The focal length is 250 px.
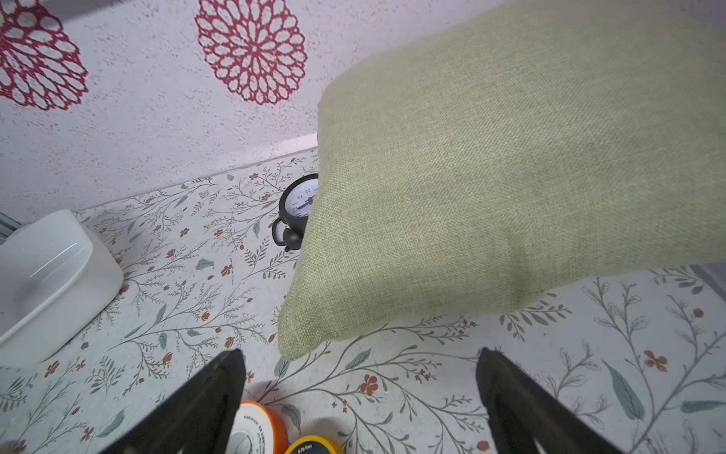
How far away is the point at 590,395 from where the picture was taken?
0.624 feet

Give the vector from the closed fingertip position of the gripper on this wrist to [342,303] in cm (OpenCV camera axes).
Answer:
(-1.4, 0.7, 9.6)

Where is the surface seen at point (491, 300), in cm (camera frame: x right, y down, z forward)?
(10.3, 5.7, 19.9)

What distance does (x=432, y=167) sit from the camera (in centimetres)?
19.3

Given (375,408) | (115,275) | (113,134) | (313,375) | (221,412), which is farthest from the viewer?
(113,134)

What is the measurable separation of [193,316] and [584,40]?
47.2cm

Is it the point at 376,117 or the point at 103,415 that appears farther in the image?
the point at 103,415

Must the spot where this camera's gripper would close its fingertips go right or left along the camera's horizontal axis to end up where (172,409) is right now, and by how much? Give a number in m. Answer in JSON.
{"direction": "left", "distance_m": 0.050}

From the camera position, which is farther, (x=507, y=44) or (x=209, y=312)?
(x=209, y=312)

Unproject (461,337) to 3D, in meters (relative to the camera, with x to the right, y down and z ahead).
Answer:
(0.095, 0.099, 0.235)

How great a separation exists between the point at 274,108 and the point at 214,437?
1.657ft

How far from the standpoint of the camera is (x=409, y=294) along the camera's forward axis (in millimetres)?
188

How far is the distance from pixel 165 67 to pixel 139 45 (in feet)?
0.131

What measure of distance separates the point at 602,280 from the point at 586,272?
10.8 cm

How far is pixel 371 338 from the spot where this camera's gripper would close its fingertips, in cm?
16.9

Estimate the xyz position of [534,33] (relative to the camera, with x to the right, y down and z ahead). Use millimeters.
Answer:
(155, -156, 225)

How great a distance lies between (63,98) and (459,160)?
26.55 inches

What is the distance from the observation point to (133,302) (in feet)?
1.187

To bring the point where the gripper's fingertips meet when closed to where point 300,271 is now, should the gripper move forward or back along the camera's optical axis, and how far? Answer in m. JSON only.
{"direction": "forward", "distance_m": 0.108}

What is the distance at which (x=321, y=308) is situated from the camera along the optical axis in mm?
192

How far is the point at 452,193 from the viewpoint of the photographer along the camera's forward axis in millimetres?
184

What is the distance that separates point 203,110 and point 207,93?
0.034 m

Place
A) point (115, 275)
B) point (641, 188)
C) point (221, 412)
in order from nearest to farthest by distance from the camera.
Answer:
1. point (221, 412)
2. point (641, 188)
3. point (115, 275)

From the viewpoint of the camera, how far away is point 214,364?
3.33 inches

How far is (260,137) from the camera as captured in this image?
526mm

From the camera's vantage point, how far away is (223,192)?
0.480 m

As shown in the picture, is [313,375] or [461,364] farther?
[313,375]
